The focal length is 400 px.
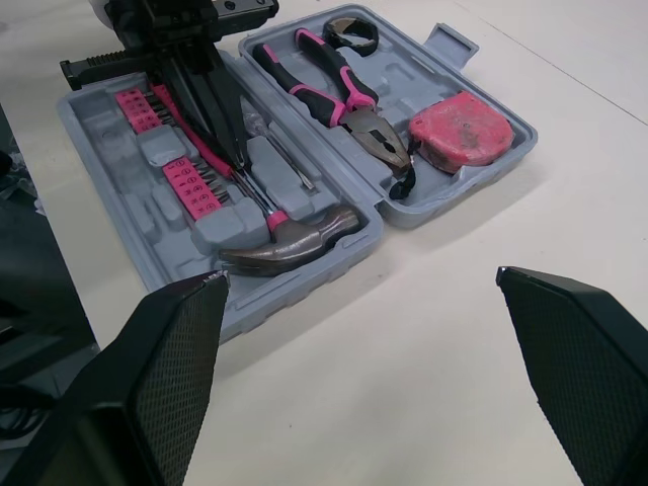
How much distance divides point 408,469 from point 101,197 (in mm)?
204

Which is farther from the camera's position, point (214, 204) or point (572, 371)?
point (214, 204)

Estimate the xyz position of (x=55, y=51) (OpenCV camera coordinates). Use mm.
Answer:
(-216, -150, 316)

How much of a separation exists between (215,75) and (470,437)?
0.233 meters

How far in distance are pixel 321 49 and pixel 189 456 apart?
0.295 metres

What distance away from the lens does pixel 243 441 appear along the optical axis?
16.7cm

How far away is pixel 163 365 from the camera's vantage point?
64 millimetres

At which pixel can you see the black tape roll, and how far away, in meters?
(350, 29), 0.337 meters

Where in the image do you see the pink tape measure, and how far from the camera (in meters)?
(460, 129), 0.255 meters

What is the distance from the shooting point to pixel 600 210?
0.246 metres

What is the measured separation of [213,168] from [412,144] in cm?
12.8

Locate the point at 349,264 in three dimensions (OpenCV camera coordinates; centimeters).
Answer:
(1.3, 1.3, 21.1)

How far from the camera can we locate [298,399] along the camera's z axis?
177mm

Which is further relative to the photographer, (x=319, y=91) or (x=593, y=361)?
(x=319, y=91)

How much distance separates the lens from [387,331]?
19.7 cm

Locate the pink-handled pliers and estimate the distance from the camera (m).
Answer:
[344, 95], 0.279 m

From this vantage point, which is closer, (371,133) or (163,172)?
(163,172)

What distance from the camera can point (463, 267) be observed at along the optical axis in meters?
0.219

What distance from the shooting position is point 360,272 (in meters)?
0.216

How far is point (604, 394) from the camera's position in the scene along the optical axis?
6.4 cm
